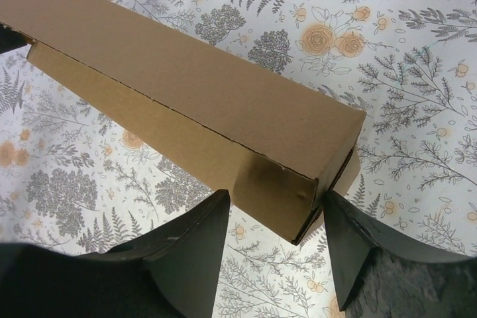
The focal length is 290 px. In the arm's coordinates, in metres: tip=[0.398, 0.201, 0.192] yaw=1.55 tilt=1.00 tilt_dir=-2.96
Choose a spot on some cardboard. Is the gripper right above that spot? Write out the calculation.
Cardboard: pixel (254, 132)
Spot straight below the gripper: (276, 197)
Gap right in the image ~ -0.004 m
Gap up in the image ~ 0.031 m
Image right, in the arm's axes = (cos(yaw), sin(yaw)) = (cos(1.55), sin(1.55)) = (0.021, 1.000)
Image up, in the arm's axes = (-sin(yaw), cos(yaw)) = (-1.000, 0.021)
Move = gap right * image right + gap up * image up = -0.004 * (0.021, 1.000) + 0.031 * (-1.000, 0.021) = (-0.031, -0.003) m
Goal = tip + move = (0.398, 0.201) + (-0.031, -0.003) = (0.367, 0.198) m
Distance to move = sqrt((-0.031)**2 + (-0.003)**2) = 0.031 m
Lined up (within 0.02 m)? 0.031 >= 0.02, so no
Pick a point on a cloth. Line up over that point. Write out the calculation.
Cloth: pixel (438, 64)
Spot straight below the gripper: (276, 197)
Gap right in the image ~ 0.122 m
Gap up in the image ~ 0.136 m
Image right, in the arm's axes = (cos(yaw), sin(yaw)) = (cos(1.55), sin(1.55)) = (0.021, 1.000)
Image up, in the arm's axes = (-sin(yaw), cos(yaw)) = (-1.000, 0.021)
Move = gap right * image right + gap up * image up = 0.122 * (0.021, 1.000) + 0.136 * (-1.000, 0.021) = (-0.133, 0.125) m
Goal = tip + move = (0.398, 0.201) + (-0.133, 0.125) = (0.265, 0.326) m
Distance to move = sqrt((-0.133)**2 + 0.125**2) = 0.183 m
Lined up already (within 0.02 m)? 0.183 >= 0.02, so no
